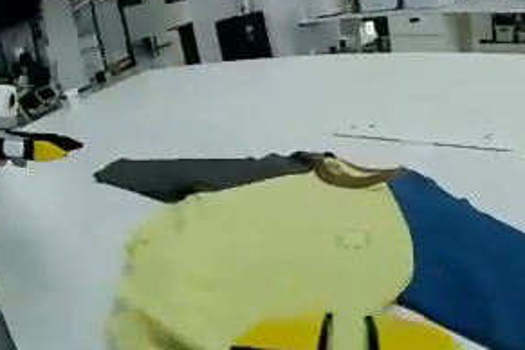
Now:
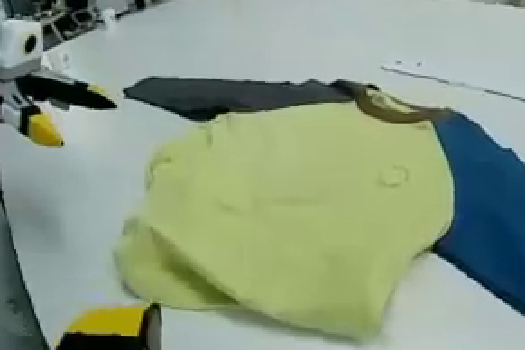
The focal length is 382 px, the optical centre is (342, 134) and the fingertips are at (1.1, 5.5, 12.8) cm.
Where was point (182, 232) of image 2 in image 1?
[166, 309]
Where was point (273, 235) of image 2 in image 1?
[250, 306]
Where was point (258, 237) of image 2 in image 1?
[237, 308]
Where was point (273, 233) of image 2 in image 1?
[249, 304]
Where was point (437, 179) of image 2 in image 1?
[396, 236]
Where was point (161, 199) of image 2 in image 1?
[143, 279]
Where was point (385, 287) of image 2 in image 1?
[356, 340]
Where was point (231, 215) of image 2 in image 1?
[208, 290]
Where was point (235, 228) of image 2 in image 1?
[212, 301]
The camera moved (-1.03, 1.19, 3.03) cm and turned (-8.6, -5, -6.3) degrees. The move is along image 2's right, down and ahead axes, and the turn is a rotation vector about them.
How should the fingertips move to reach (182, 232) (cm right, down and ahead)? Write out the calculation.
Same point in image 1: (166, 309)
Lens distortion: too large to triangulate
Depth by eye ≈ 28.6 cm
Right of the camera ≈ -13.1 cm
Down from the camera ≈ 8.1 cm
From the fingertips = (right, down, depth) - fingertips = (-13.1, 8.1, 28.6) - (1.1, 5.5, 12.8) = (-14.2, 2.6, 15.8) cm
Between the fingers? no
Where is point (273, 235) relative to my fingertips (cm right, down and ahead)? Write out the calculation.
Same point in image 1: (250, 306)
Lens distortion: too large to triangulate
Depth by eye ≈ 29.3 cm
Right of the camera ≈ -5.5 cm
Down from the camera ≈ 8.1 cm
From the fingertips = (right, down, depth) - fingertips = (-5.5, 8.1, 29.3) - (1.1, 5.5, 12.8) = (-6.6, 2.6, 16.5) cm
Between the fingers? no
